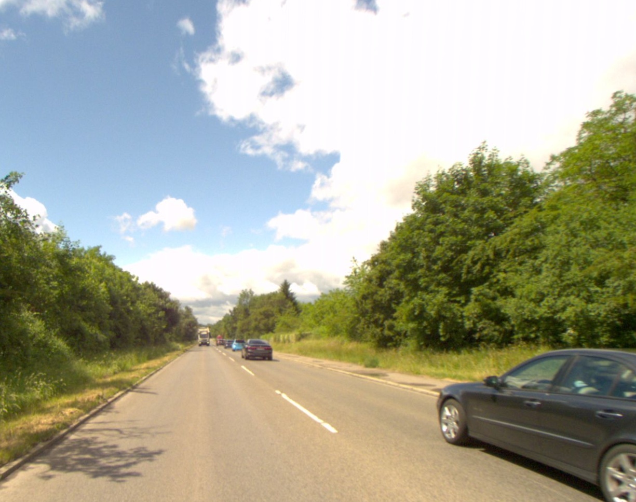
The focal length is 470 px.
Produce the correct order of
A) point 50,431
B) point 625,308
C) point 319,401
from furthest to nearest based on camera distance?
point 625,308 > point 319,401 > point 50,431

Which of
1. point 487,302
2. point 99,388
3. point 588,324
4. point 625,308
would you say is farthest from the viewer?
point 487,302

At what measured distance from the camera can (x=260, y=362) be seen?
28953 millimetres

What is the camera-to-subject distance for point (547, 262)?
21293 mm

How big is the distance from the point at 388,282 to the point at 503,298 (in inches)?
375

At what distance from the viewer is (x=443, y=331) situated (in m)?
23.9

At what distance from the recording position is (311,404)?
1111 cm

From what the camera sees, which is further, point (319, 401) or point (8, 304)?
point (8, 304)

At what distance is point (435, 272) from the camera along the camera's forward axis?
25.1 meters

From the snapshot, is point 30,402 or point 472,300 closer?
point 30,402

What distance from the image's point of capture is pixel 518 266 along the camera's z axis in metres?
22.9

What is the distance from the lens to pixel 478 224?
23.9m

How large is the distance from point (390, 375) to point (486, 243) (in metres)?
7.54

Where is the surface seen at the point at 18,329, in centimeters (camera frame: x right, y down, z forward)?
(-1077, 266, 1499)

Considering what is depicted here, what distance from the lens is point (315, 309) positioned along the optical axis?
2866 inches

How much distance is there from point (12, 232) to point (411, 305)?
61.4 ft

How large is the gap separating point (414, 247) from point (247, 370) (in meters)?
11.7

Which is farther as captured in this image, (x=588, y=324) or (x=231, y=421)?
(x=588, y=324)

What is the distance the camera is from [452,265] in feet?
79.4

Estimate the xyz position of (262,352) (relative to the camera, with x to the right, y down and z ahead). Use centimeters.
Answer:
(-367, 664, 3050)

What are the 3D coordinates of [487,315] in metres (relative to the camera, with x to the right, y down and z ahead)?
(7.56, 3.23, 24.51)

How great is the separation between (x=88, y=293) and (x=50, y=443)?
24820 mm

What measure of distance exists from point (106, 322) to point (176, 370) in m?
10.8
